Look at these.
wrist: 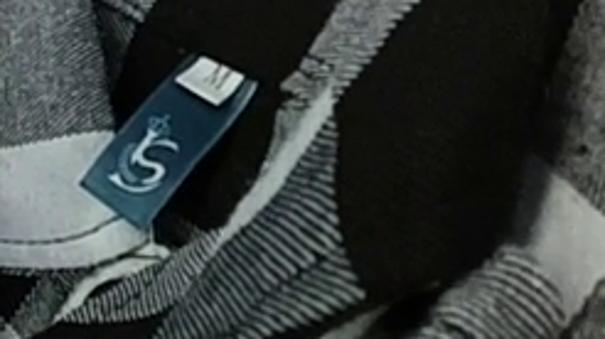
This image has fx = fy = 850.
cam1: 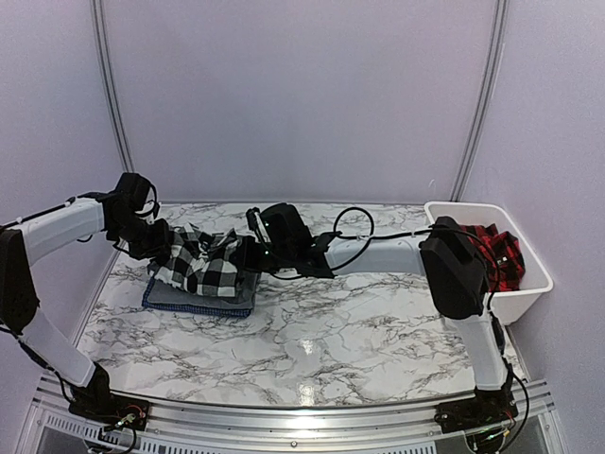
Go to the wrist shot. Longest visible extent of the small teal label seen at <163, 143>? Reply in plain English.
That's around 1.4 inches.
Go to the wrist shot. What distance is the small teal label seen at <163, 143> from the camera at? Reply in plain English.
Close to 6.1 inches.
